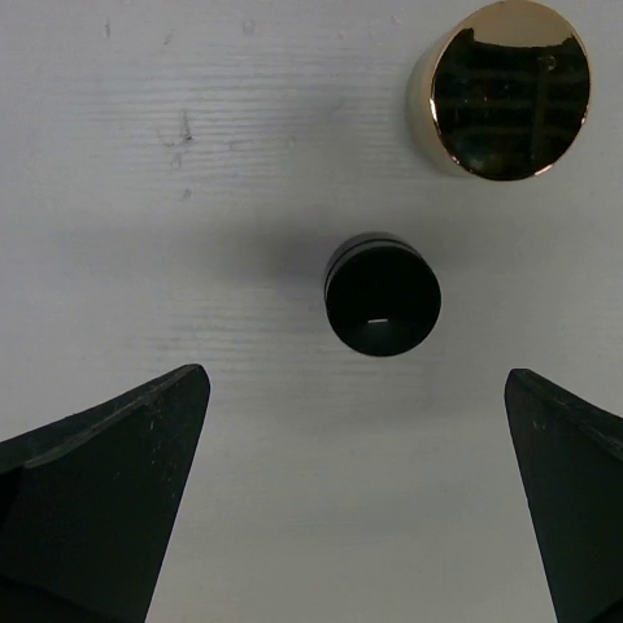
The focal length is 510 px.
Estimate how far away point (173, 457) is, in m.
0.126
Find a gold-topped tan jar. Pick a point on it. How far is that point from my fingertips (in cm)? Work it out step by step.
Where the fingertips would meet: pixel (356, 377), depth ≈ 14.9 cm
Gold-topped tan jar: pixel (500, 94), depth ≈ 15.8 cm
Ahead = object depth - fingertip depth = 15.8 - 14.9 = 0.9 cm
Right of the fingertips ≈ 4.5 cm
Down from the fingertips ≈ -8.8 cm
Total distance = sqrt(ahead^2 + right^2 + down^2) = sqrt(0.9^2 + 4.5^2 + (-8.8)^2) = 9.9 cm
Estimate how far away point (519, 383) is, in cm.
13.7
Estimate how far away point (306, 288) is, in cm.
21.7
